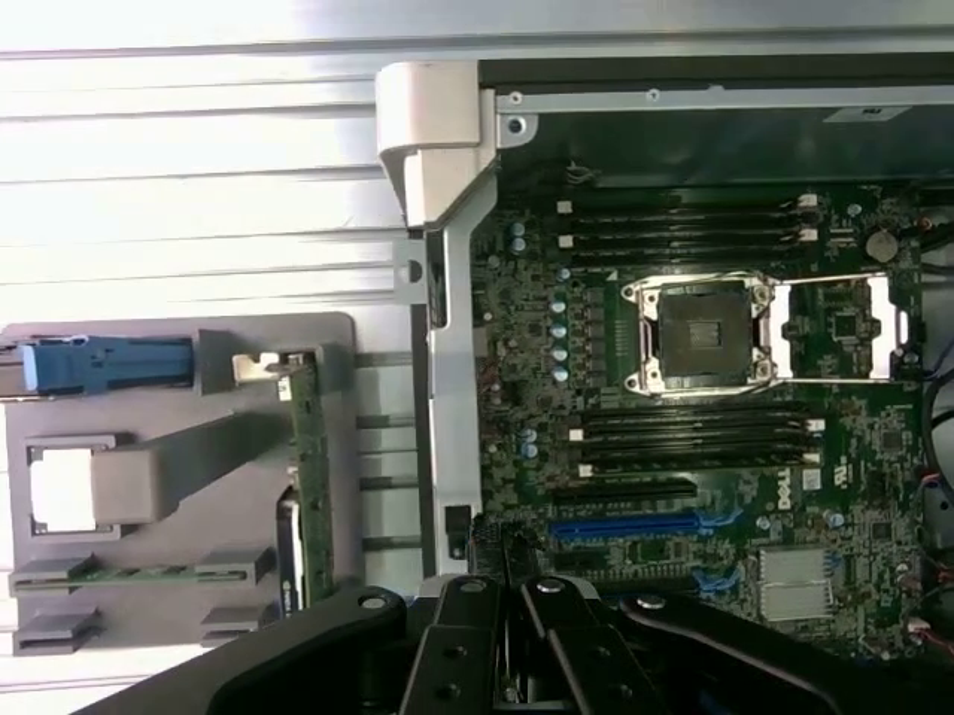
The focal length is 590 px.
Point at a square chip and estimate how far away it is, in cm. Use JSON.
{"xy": [704, 316], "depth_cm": 36.1}
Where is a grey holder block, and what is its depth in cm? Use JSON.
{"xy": [61, 633], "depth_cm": 34.6}
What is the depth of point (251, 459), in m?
0.365
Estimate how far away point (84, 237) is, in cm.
36.9
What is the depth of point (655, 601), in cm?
10.2
